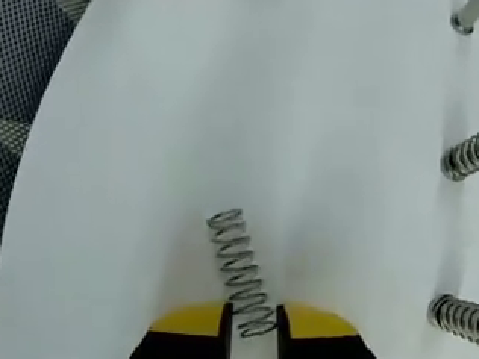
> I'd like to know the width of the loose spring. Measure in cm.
1.6 centimetres.
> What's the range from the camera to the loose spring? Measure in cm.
13.2 centimetres.
